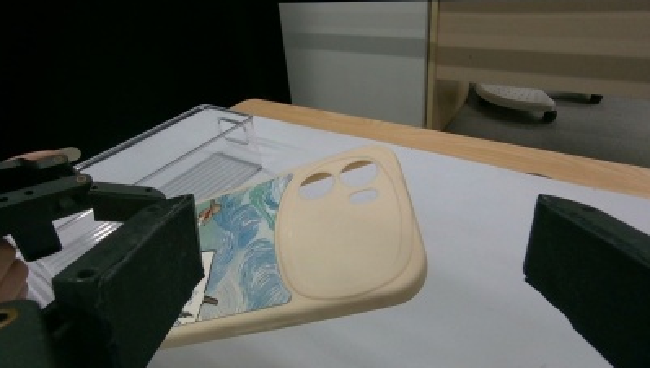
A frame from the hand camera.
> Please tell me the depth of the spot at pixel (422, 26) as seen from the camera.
About 136.5 centimeters
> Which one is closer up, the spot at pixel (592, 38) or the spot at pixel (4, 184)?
The spot at pixel (4, 184)
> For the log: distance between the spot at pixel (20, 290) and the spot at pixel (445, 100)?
About 171.5 centimeters
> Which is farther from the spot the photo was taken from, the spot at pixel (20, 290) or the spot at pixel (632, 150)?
The spot at pixel (632, 150)
